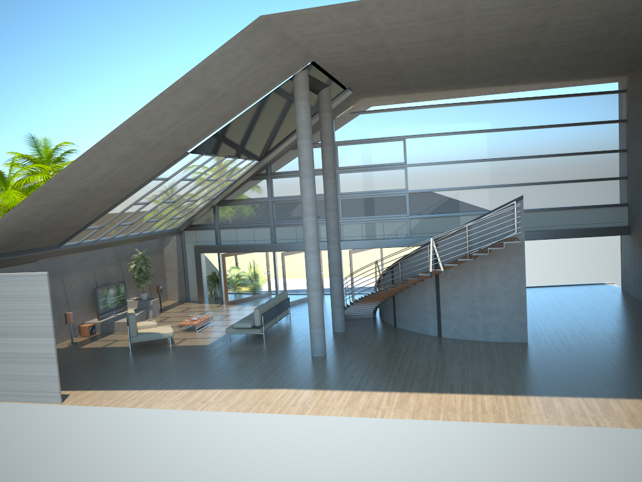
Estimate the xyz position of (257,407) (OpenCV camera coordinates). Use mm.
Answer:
(-1222, 3185, 10679)

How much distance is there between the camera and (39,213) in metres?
12.3

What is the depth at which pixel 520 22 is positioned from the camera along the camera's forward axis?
1104cm

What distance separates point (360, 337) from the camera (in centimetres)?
1527

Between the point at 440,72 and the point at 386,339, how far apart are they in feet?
24.6

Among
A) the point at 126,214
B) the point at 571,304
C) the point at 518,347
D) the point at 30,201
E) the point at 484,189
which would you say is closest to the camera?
the point at 30,201

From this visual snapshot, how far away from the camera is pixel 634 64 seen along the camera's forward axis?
16061 mm

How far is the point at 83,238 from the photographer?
1582 centimetres

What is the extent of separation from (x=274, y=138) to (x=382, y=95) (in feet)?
13.4

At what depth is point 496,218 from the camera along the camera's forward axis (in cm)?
1365

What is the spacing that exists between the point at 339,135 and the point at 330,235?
16.9 feet

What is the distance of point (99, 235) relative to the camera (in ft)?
54.0

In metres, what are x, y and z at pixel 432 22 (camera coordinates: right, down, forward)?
(2.15, -4.19, 10.66)

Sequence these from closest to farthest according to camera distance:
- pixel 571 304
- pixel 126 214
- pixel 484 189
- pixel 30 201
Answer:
pixel 30 201
pixel 126 214
pixel 571 304
pixel 484 189

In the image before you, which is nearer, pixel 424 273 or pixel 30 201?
pixel 30 201

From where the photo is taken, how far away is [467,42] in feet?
40.5

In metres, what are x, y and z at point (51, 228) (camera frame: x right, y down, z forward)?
(-6.63, -0.32, 13.66)

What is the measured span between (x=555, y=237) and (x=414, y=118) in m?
6.16

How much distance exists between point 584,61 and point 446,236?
248 inches

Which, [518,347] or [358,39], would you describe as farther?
[518,347]

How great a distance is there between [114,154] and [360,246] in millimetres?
9817

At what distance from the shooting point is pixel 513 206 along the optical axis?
12276mm
